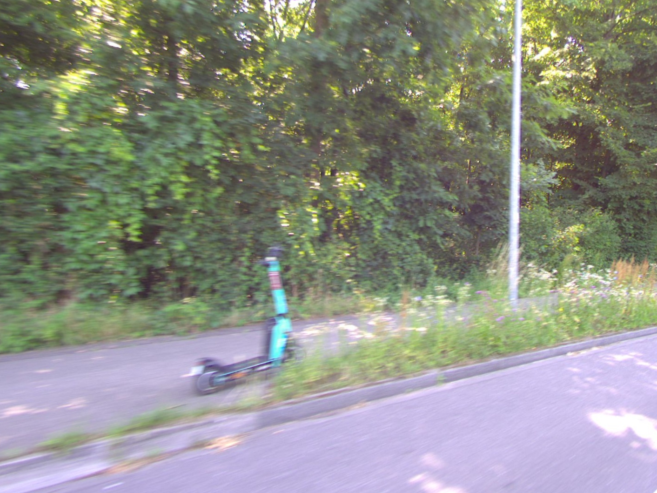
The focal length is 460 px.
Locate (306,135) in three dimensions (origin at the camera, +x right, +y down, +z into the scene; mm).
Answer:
(-412, -2093, 9033)

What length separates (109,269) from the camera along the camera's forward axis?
7122mm

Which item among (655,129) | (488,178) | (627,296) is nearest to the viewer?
(627,296)

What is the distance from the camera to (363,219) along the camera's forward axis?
10.3 metres

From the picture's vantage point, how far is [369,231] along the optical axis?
9994 mm

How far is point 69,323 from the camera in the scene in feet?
20.4

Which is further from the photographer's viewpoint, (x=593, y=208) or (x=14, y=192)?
(x=593, y=208)

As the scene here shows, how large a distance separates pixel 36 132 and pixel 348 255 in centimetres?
607

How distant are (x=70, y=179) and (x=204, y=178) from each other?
7.95 ft

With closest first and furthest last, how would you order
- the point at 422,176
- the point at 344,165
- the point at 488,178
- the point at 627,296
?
the point at 627,296
the point at 344,165
the point at 422,176
the point at 488,178

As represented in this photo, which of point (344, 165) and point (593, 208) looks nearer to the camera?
point (344, 165)

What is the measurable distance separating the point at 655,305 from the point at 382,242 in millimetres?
5150

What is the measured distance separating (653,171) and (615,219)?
2.40m

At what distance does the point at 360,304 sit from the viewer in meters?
8.88

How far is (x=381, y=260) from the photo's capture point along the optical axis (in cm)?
1020

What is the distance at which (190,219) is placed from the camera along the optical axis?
803cm

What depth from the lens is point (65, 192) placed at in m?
6.77

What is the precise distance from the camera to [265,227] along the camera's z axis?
28.3 feet

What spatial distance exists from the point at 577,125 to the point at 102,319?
1806 cm

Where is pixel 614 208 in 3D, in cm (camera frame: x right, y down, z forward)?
(1028, -130, 1595)

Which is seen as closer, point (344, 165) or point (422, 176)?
point (344, 165)

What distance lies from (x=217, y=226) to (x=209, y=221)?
248mm

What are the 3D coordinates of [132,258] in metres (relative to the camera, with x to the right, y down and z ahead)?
(-3.06, 0.17, 7.48)
